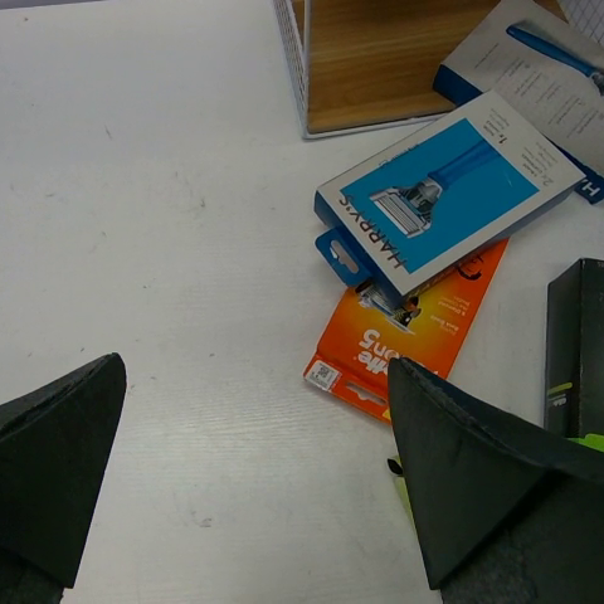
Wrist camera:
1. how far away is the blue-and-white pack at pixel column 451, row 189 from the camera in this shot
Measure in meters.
About 0.395 meters.
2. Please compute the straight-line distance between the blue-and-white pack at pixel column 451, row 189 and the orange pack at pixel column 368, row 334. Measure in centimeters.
That's roughly 13.4 centimeters.
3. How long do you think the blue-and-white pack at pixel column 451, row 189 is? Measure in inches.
Looks like 8.2 inches.
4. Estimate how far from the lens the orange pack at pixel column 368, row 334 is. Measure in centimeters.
It's about 39.2 centimeters away.
